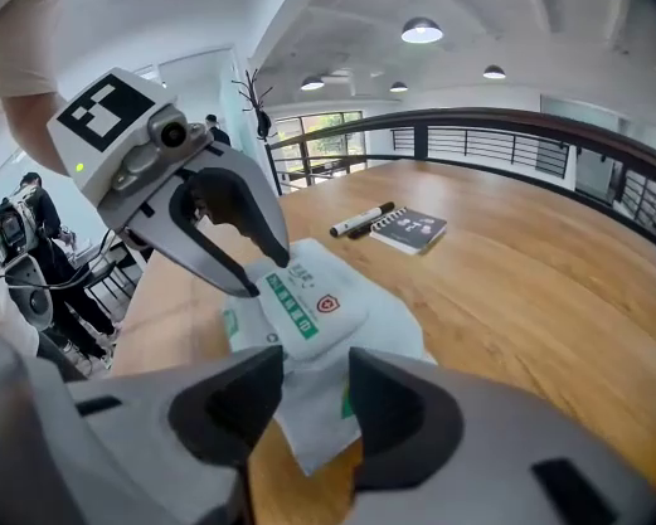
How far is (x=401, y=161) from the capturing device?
29.73 inches

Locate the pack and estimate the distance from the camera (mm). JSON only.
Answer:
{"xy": [300, 300], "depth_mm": 151}

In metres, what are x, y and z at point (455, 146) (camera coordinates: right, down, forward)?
(3.677, -3.263, 4.364)

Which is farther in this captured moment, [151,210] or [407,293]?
[407,293]

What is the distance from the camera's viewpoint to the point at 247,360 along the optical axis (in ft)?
0.28

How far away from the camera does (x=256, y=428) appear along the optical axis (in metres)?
0.07

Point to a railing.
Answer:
(528, 139)

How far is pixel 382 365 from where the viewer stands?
8.7 centimetres

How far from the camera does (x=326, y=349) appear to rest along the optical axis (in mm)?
119

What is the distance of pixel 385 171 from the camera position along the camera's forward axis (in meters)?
0.62

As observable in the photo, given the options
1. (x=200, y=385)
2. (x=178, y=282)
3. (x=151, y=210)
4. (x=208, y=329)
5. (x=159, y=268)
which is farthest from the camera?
(x=159, y=268)

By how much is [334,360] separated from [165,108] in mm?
206

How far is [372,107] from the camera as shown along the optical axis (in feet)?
15.65

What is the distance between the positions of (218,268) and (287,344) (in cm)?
6.9

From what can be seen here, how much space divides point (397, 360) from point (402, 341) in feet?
0.10

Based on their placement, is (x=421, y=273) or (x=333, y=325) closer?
(x=333, y=325)

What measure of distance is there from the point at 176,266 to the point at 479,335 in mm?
470

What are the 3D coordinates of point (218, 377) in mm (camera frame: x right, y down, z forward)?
(-43, 46, 62)

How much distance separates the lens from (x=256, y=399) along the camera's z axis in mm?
77
